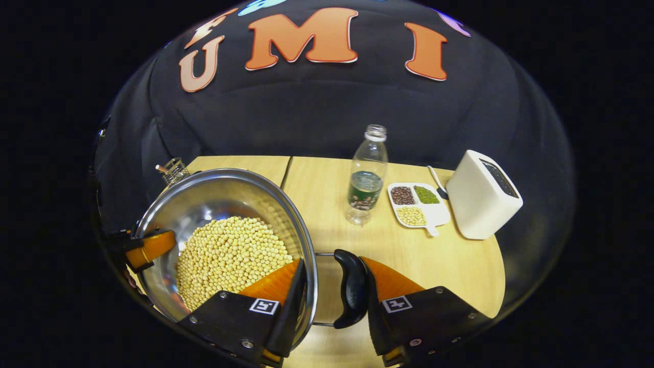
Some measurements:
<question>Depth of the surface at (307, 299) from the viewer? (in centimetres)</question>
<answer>8.5</answer>
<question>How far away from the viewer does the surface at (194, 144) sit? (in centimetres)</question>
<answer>47.4</answer>
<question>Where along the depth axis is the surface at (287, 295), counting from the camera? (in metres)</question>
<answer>0.073</answer>
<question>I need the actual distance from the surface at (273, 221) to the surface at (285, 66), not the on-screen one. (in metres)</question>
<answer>0.446</answer>
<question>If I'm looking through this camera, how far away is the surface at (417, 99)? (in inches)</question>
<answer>13.9</answer>
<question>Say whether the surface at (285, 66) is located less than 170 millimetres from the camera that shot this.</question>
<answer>No.</answer>
